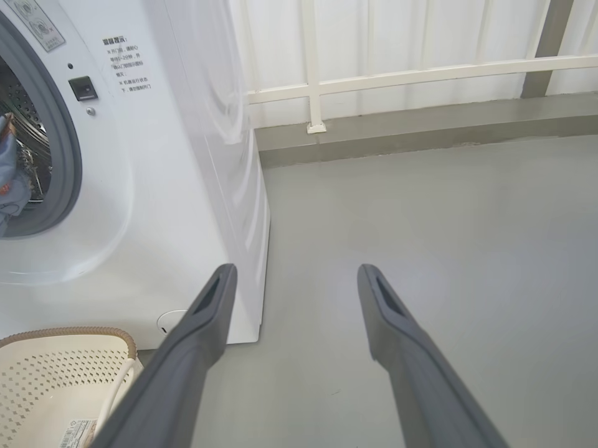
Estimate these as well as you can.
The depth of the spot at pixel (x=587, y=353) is 45.9 cm.
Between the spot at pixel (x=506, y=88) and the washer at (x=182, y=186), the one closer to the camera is the washer at (x=182, y=186).
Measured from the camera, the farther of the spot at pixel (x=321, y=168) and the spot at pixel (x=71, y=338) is the spot at pixel (x=321, y=168).
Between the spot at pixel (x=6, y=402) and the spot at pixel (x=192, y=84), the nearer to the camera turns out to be the spot at pixel (x=192, y=84).
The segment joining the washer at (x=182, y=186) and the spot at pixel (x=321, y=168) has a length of 75.4 cm.
